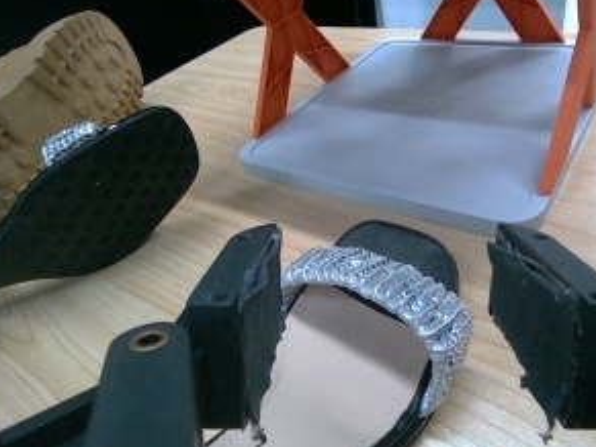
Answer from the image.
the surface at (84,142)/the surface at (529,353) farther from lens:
surface at (84,142)
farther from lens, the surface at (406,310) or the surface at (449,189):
surface at (449,189)
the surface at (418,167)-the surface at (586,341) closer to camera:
surface at (586,341)
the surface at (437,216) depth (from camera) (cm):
26
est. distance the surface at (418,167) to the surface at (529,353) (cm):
23
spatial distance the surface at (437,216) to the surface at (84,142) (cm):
21
